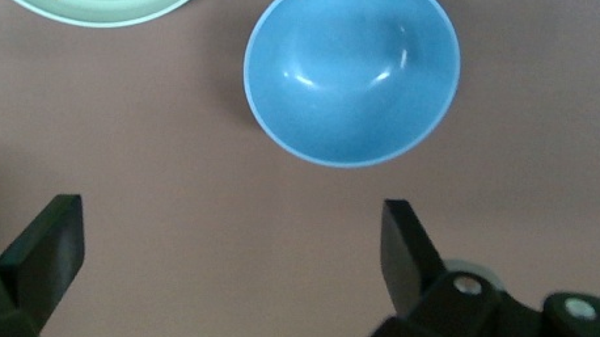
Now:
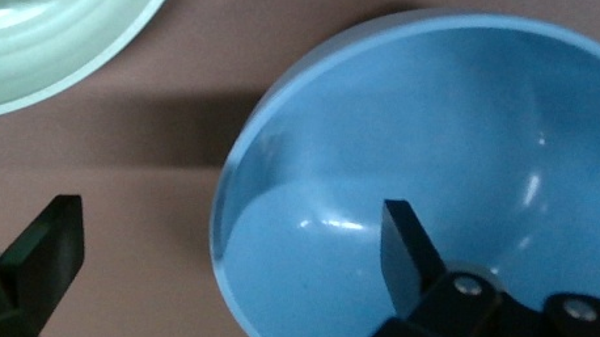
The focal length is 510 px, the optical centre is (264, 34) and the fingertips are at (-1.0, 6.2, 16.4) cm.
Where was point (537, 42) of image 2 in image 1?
out of view
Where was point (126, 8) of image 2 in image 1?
out of view
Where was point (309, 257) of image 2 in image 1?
[289, 99]
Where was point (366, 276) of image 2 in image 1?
[316, 108]
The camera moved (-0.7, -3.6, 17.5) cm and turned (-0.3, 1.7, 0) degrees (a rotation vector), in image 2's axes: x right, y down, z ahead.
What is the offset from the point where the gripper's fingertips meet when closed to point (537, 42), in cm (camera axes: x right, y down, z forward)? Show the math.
Same point in image 1: out of view, so can't triangulate
Estimated depth ≈ 16.0 cm
Right of the camera = (x - centre x) · depth / focal length = (537 - 264) · 16.0 / 510 = 8.6 cm
Down from the camera = (y - centre y) · depth / focal length = (42 - 34) · 16.0 / 510 = 0.3 cm
Offset = (right, down, depth) - fingertips = (8.6, 0.3, 16.0) - (-1.0, 6.2, 16.4) = (9.6, -5.9, -0.4) cm
Between the fingers? no
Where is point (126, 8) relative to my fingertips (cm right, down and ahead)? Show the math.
Same point in image 1: out of view, so can't triangulate
Estimated depth ≈ 15.8 cm
Right of the camera = (x - centre x) · depth / focal length = (126 - 264) · 15.8 / 510 = -4.3 cm
Down from the camera = (y - centre y) · depth / focal length = (8 - 34) · 15.8 / 510 = -0.8 cm
Offset = (right, down, depth) - fingertips = (-4.3, -0.8, 15.8) - (-1.0, 6.2, 16.4) = (-3.3, -7.0, -0.6) cm
Between the fingers? no
